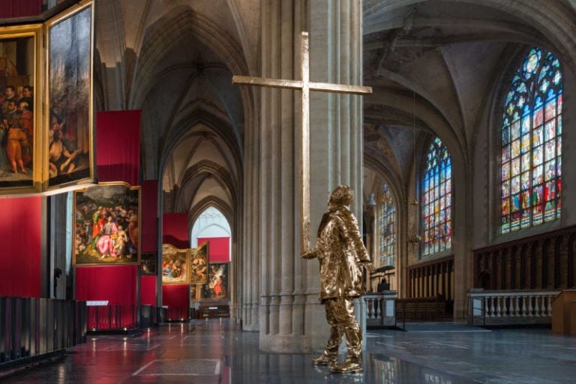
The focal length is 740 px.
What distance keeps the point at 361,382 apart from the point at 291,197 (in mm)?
6318

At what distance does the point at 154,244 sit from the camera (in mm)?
27422

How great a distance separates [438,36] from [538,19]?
5.20 metres

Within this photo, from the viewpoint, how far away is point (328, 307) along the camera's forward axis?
25.8 ft

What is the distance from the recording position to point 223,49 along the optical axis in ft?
83.9

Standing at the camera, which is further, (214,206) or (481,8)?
(214,206)

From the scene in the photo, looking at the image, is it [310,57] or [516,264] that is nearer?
[310,57]

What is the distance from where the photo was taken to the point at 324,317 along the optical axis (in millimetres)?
11469

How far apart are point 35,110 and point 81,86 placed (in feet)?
2.92

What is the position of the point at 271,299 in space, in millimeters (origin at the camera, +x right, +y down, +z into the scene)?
(-277, 1846, 12664)

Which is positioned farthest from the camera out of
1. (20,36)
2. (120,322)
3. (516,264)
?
(516,264)

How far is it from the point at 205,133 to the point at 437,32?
17.4m

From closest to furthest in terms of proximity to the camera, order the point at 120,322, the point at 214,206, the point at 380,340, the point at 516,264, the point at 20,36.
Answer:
the point at 20,36
the point at 380,340
the point at 120,322
the point at 516,264
the point at 214,206

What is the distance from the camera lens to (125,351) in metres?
12.2

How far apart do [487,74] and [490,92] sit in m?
0.73

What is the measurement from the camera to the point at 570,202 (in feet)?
72.9

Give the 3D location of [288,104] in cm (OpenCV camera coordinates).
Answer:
(1, -153, 1291)

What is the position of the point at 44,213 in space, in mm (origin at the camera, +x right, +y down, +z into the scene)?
(-3521, 309, 10680)

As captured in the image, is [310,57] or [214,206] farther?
[214,206]

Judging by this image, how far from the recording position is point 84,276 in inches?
803

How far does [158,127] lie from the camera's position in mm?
33062

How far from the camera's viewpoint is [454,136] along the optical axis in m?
31.1

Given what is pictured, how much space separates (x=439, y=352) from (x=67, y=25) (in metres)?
6.86
